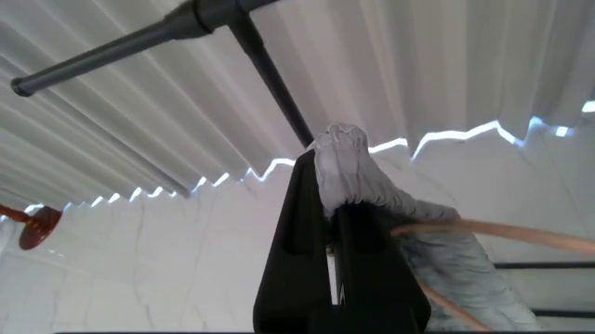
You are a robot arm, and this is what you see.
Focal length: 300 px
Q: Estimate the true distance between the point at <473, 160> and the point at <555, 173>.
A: 0.9 ft.
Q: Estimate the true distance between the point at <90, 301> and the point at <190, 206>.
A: 2.4 ft.
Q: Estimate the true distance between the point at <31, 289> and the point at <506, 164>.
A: 8.9 ft.
